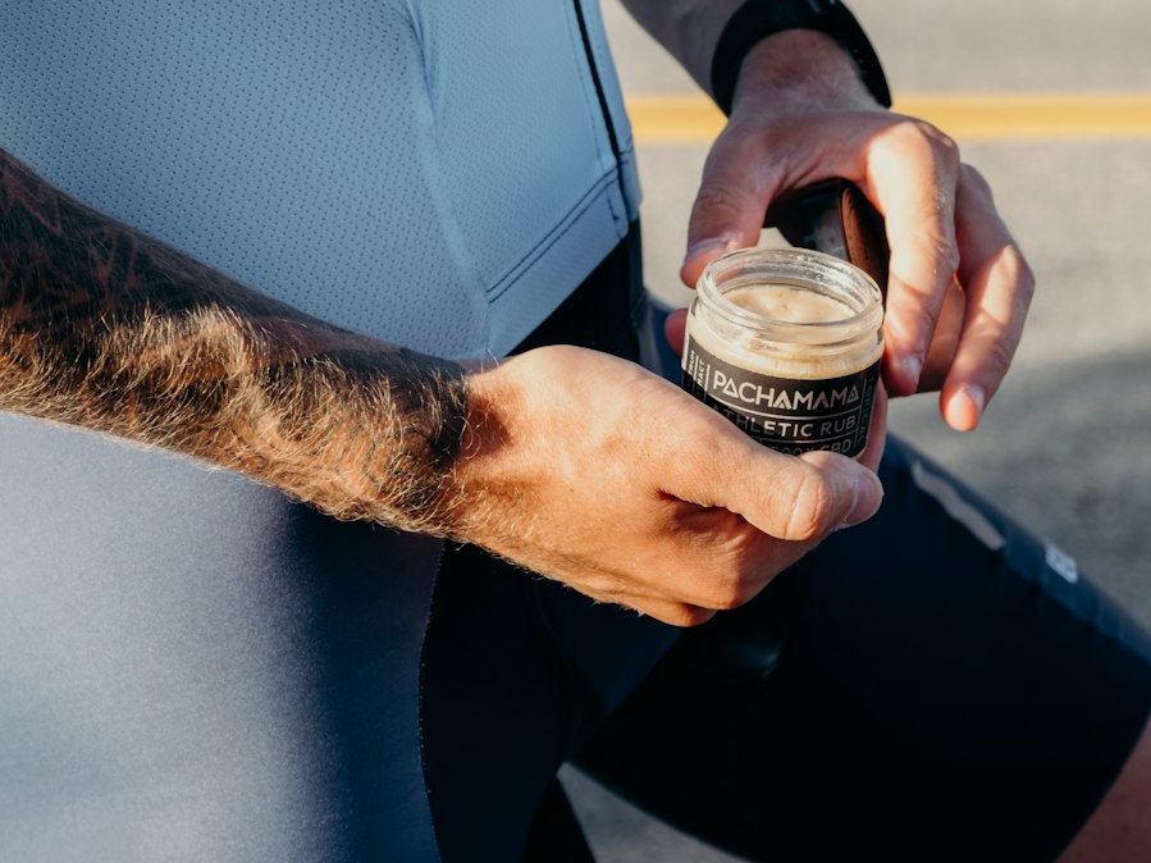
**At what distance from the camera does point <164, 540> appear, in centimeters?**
98.1

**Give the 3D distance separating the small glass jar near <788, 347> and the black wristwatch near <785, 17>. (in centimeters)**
27.4

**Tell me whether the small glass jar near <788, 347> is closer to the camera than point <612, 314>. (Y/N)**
Y.

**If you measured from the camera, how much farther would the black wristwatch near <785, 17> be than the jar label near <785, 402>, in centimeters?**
22.5

